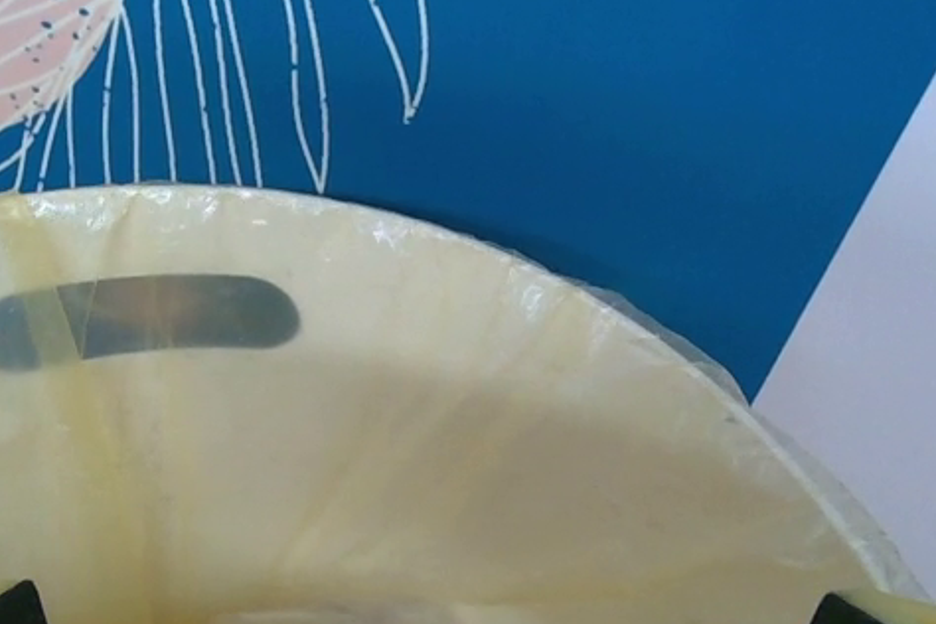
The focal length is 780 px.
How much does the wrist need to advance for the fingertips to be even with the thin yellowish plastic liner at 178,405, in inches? Around 5.5 inches.
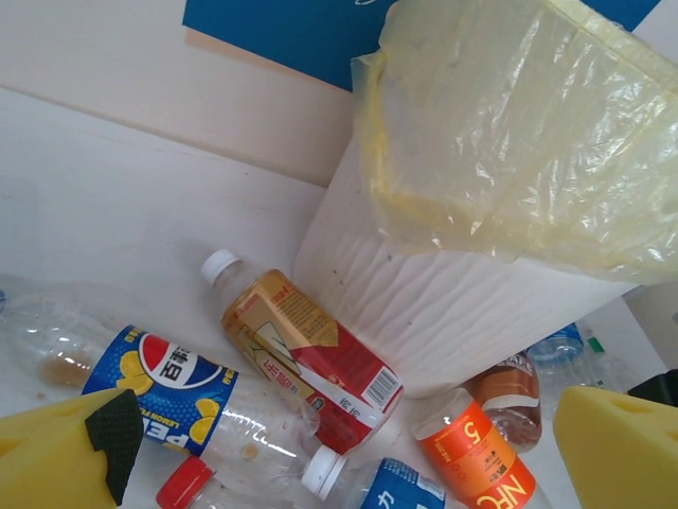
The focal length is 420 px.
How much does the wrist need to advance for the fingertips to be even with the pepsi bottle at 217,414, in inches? Around 4.3 inches.
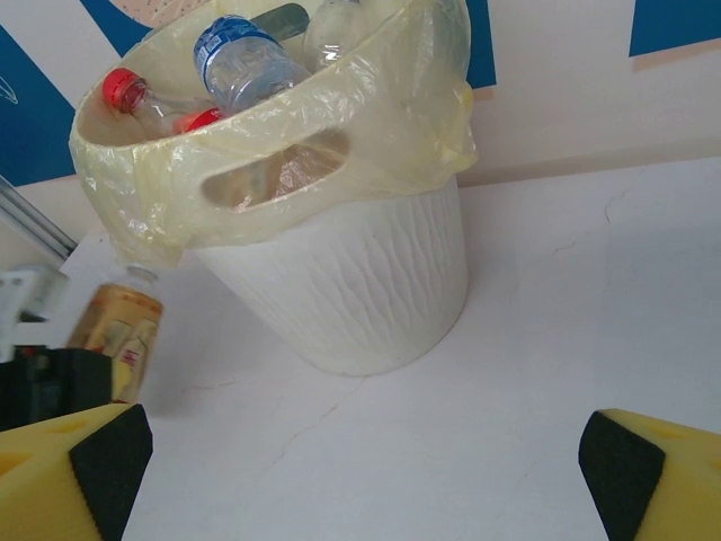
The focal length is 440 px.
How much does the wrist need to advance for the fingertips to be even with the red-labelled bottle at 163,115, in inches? Around 10.8 inches.
